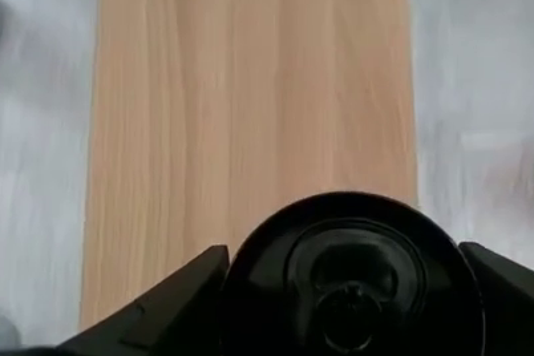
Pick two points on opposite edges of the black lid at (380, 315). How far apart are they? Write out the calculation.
True size ≈ 5.5 cm
Opposite edges: (221, 315), (482, 315)
Size in pixels = 482 - 221 = 261 px
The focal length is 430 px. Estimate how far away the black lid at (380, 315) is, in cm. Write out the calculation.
Distance = focal length · true size / size in pixels = 430 · 5.5 / 261 = 9.1 cm
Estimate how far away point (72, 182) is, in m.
0.300
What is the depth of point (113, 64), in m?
0.259
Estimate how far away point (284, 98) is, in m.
0.252
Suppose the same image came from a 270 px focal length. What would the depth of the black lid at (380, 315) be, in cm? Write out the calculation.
Distance = focal length · true size / size in pixels = 270 · 5.5 / 261 = 5.7 cm
